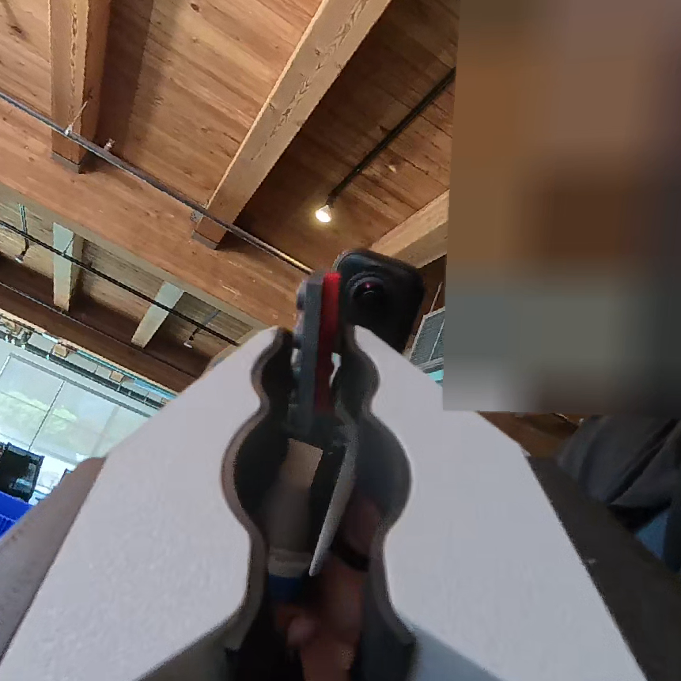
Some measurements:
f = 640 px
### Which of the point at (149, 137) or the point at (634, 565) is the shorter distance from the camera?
the point at (634, 565)

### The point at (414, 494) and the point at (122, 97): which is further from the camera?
the point at (122, 97)

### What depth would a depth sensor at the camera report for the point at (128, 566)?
7.4 centimeters

